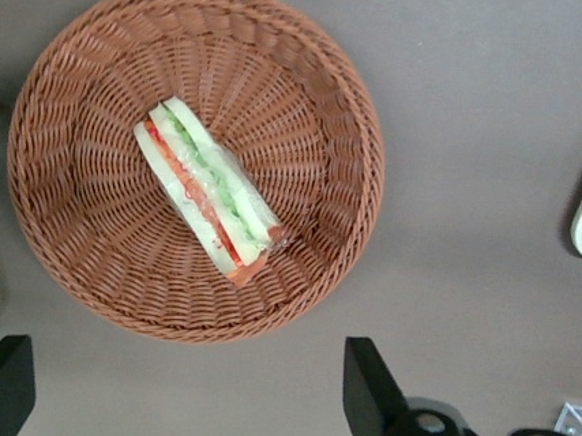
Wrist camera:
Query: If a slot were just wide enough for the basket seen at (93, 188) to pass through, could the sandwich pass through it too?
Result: yes
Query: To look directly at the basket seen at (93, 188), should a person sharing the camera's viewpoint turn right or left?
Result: left
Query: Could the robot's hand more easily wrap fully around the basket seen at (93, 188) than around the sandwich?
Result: no
